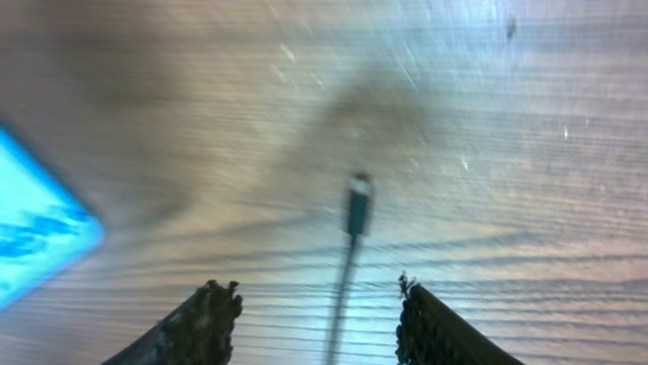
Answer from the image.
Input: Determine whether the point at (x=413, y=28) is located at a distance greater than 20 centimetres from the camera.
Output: no
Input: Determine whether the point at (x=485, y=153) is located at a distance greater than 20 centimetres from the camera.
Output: no
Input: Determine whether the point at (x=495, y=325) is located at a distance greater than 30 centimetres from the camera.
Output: no
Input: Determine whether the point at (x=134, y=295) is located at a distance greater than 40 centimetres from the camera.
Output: no
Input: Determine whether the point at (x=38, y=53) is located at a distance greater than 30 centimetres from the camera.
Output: no
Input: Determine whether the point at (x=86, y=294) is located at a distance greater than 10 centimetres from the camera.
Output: yes
